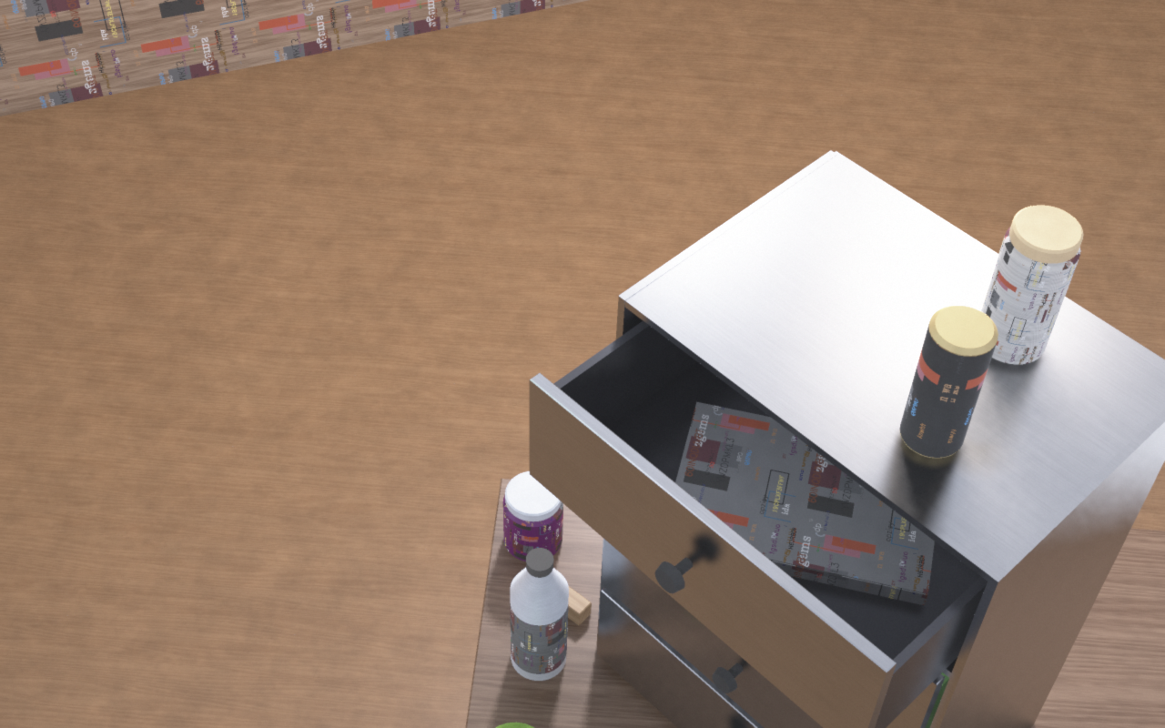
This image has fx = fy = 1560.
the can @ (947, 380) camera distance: 1.21m
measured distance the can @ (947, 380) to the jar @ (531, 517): 0.74m
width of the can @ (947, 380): 0.05m
